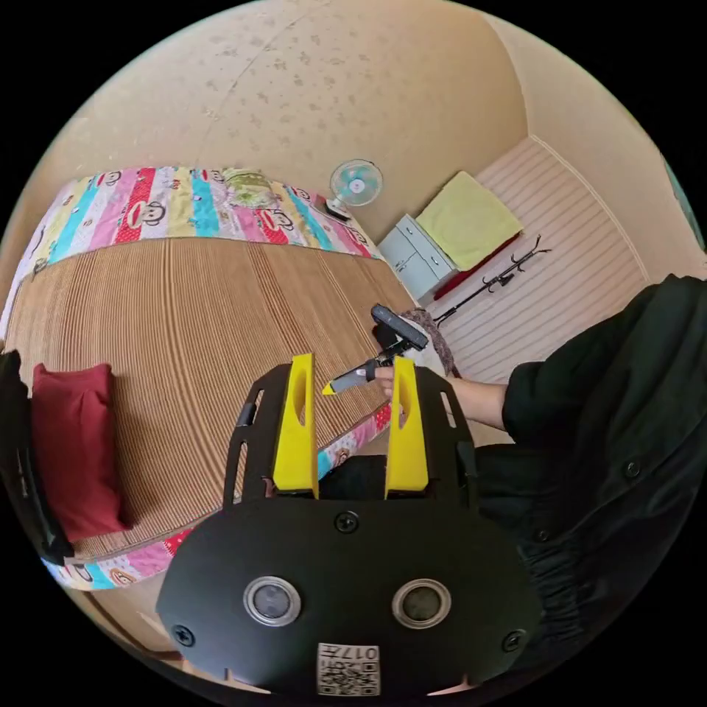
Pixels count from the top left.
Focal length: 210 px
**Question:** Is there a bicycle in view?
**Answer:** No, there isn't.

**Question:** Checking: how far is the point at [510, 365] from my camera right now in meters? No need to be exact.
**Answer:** 2.4 metres.

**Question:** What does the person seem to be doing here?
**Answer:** They seem to be handling folded clothes on the bed with hand-held grippers.

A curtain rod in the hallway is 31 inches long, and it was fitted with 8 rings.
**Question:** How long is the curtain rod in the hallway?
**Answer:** The curtain rod is 31 inches long.

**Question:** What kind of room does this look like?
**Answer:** It looks like a bedroom, with a large bed beside a wall.

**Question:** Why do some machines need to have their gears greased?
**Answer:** Grease cuts down friction between the gears, so they wear more slowly and run more smoothly.

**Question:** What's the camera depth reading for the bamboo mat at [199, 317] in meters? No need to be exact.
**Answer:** 0.5 metres.

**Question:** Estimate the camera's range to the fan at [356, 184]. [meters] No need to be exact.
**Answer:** 1.3 metres.

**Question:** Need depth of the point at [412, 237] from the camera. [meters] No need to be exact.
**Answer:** 2.3 metres.

